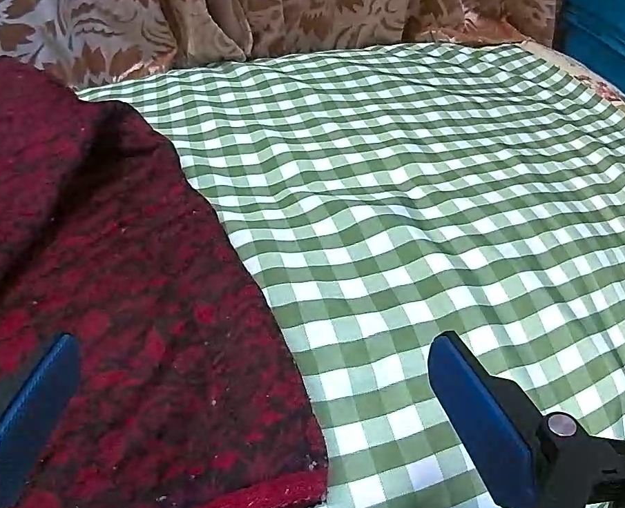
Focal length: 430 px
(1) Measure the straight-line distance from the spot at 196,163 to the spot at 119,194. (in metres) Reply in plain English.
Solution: The distance from the spot at 196,163 to the spot at 119,194 is 0.085 metres.
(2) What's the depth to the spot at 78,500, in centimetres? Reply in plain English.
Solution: The distance from the camera to the spot at 78,500 is 13.3 centimetres.
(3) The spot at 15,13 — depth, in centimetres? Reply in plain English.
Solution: The spot at 15,13 has a depth from the camera of 38.3 centimetres.
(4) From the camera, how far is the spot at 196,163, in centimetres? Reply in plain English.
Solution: The camera sees the spot at 196,163 at a depth of 35.4 centimetres.
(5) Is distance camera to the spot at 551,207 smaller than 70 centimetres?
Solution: yes
